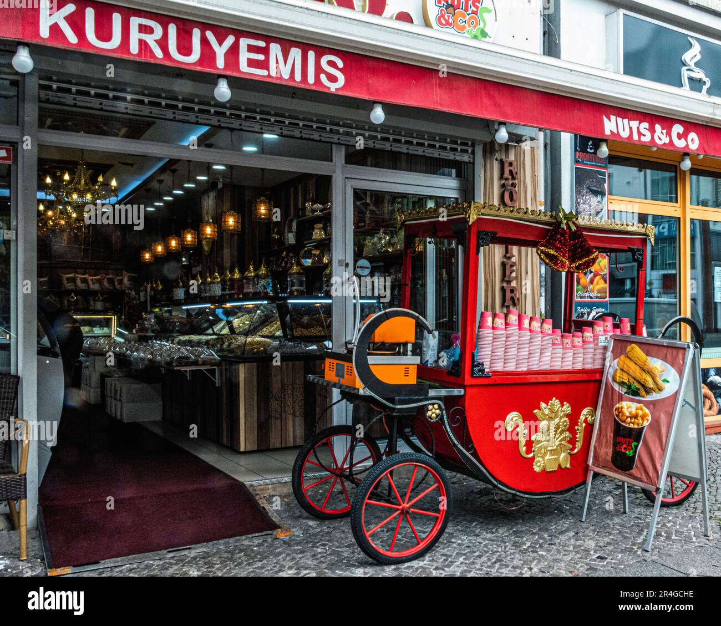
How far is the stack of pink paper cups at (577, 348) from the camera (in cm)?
492.6
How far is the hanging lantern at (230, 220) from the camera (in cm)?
952.3
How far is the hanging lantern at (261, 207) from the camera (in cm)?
872.7
